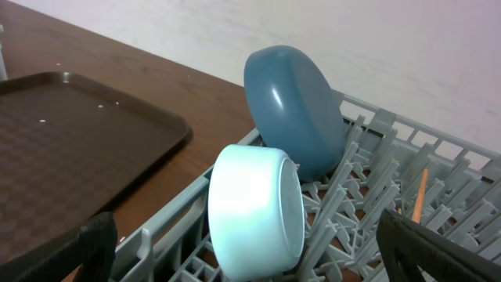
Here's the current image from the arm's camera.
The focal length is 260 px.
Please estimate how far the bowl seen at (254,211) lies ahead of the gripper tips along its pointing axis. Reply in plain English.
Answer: Around 6.3 cm forward.
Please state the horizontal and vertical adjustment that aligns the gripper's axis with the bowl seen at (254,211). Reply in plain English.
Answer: Move the gripper 0.4 cm to the right and 4.3 cm down.
